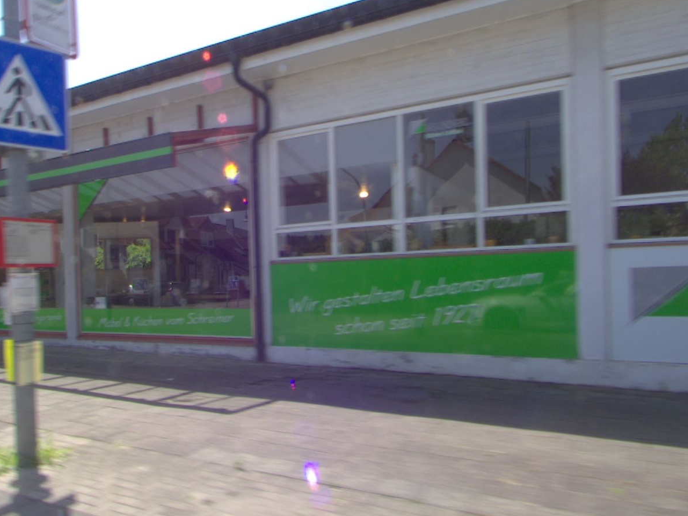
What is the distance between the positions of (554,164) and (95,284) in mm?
10932

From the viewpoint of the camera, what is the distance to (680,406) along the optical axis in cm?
604

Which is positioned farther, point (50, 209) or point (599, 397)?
point (50, 209)

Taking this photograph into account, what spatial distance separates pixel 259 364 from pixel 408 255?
272 cm

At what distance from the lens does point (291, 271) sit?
8.58 metres

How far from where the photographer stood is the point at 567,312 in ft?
23.3

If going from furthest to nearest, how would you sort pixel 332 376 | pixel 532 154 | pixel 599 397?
pixel 532 154
pixel 332 376
pixel 599 397

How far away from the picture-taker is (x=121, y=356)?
936 cm

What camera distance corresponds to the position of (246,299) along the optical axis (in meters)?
10.0

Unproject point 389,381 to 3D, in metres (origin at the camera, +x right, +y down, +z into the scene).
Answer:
(0.54, 1.48, 7.12)

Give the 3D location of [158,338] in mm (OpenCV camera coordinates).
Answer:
(-3302, 1381, 9742)

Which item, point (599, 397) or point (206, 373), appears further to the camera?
point (206, 373)

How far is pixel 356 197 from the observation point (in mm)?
11295

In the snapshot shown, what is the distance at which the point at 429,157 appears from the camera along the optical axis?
9.22 meters

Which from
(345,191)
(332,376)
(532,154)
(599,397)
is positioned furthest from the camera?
(532,154)

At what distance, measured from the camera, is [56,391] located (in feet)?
20.9

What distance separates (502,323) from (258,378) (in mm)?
3161

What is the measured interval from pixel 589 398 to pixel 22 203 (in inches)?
433

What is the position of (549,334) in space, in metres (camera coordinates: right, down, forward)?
(2.40, 0.89, 7.13)

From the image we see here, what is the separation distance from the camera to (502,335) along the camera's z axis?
7.36 metres

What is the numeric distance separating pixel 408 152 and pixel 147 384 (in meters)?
4.73

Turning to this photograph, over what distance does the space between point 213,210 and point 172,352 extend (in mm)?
3801

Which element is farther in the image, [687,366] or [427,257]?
[427,257]
